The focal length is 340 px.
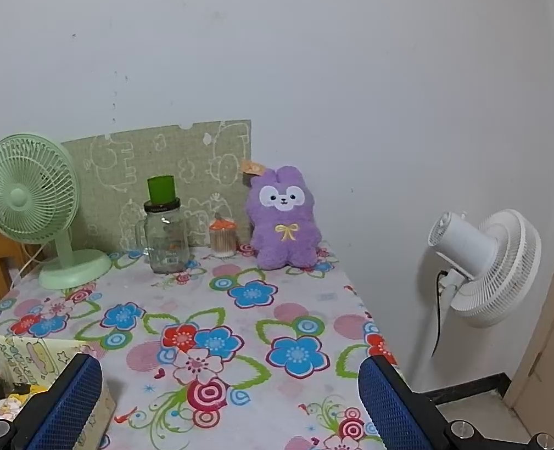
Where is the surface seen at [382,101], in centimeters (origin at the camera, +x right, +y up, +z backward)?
(25.2, 28.9, -72.8)

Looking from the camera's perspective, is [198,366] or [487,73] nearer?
[198,366]

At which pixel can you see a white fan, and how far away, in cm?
(490,268), 64.3 cm

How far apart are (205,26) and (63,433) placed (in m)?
0.76

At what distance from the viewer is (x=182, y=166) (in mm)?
723

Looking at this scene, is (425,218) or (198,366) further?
(425,218)

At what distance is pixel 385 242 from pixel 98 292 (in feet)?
2.21

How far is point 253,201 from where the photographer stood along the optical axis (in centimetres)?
68.7

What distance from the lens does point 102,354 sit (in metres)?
0.40

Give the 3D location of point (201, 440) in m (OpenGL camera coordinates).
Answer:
(-0.069, -0.212, -0.278)

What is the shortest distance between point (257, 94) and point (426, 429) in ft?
2.34

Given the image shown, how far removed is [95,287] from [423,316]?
87.9 cm

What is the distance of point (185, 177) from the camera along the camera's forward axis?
730mm

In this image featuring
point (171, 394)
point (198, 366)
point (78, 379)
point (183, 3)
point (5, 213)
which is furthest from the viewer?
point (183, 3)

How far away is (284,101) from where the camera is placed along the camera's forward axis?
2.315 feet

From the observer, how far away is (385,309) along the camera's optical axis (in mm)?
895

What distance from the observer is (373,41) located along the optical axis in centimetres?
68.2

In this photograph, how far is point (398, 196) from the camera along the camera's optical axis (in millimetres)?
801
